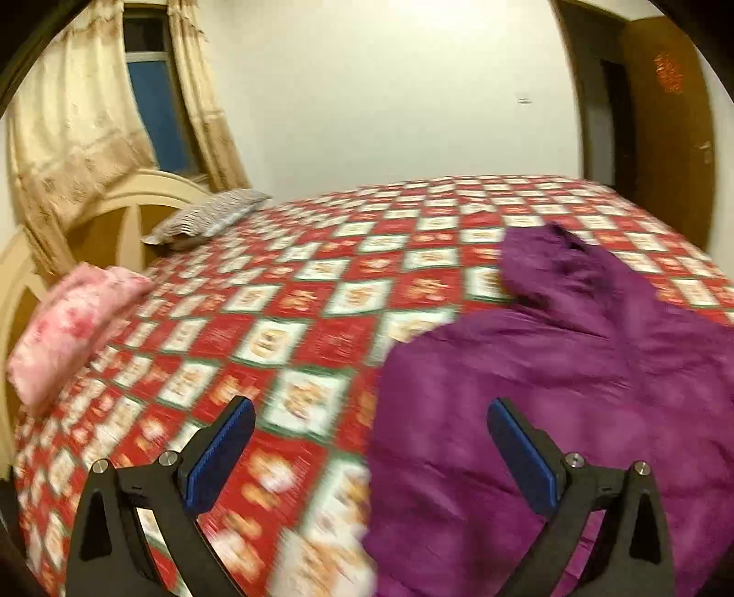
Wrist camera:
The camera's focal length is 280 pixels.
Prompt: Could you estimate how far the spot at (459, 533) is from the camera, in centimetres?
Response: 12.0 centimeters

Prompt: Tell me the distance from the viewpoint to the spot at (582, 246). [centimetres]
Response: 32.7 centimeters

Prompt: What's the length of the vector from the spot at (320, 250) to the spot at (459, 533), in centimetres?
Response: 56.5 centimeters

